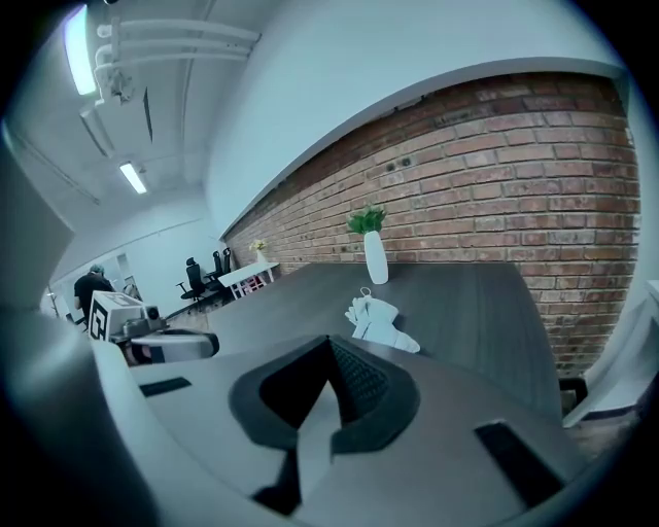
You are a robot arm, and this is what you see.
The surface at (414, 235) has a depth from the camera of 64.0 cm.
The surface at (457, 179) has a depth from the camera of 44.3 cm.
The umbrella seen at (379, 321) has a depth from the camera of 29.2 cm.
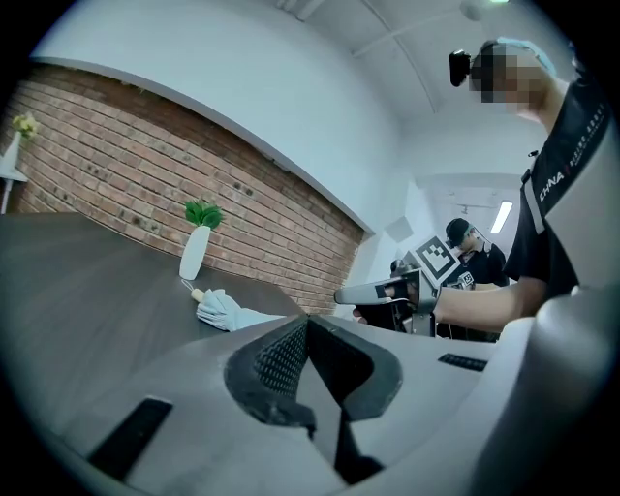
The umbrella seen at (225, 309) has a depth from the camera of 28.5 cm.
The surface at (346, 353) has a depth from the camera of 6.8 cm.
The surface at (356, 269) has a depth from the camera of 132.0 cm.
